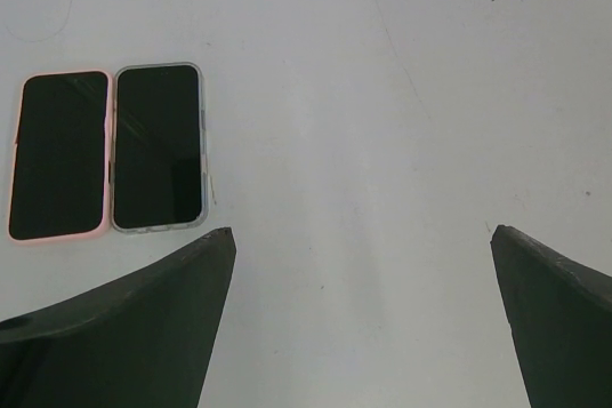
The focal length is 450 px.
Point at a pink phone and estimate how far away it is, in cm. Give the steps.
Pixel: (61, 197)
Edge pixels: (13, 155), (108, 158)
Span in pixels = √((108 - 13)² + (158 - 155)²) = 95 px
True span ≈ 7.5 cm
Depth = focal length × true span / span in pixels = 450 × 7.5 / 95 = 35.5 cm
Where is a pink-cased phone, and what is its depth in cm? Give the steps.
Pixel: (104, 225)
Edge pixels: (12, 155), (110, 158)
Span in pixels = √((110 - 12)² + (158 - 155)²) = 98 px
True span ≈ 7.8 cm
Depth = focal length × true span / span in pixels = 450 × 7.8 / 98 = 35.8 cm
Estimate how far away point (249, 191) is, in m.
0.380
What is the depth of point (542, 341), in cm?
10.7
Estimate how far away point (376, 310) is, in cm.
36.0
